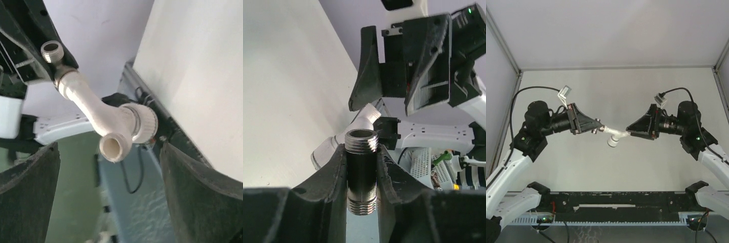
Operator: distance gripper fingertips→the tap at column 99, row 108? Roughly is fine. Reply in plain English.
Robot: Distance from the claw tips to the tap at column 99, row 108 is estimated at 30mm.
